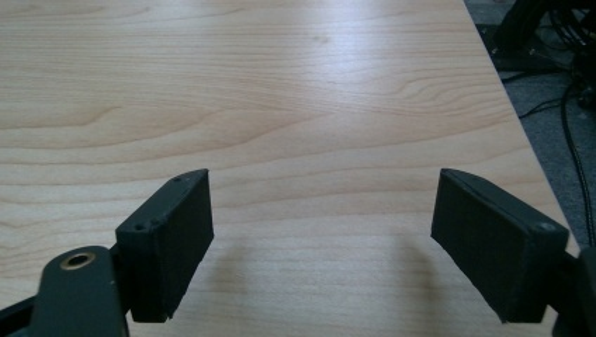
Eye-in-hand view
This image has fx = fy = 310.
> The spot at (475, 150): less than 6 centimetres from camera?
No
> The spot at (153, 312) or the spot at (122, 209), which one's closer?
The spot at (153, 312)
> Any idea how far the spot at (122, 209) is from the spot at (475, 316) (cm)?
14 centimetres
> the spot at (284, 153) vs the spot at (21, 47), which is further away
The spot at (21, 47)
> Which object, the spot at (110, 101) or the spot at (475, 316), has more distance to the camera?
The spot at (110, 101)
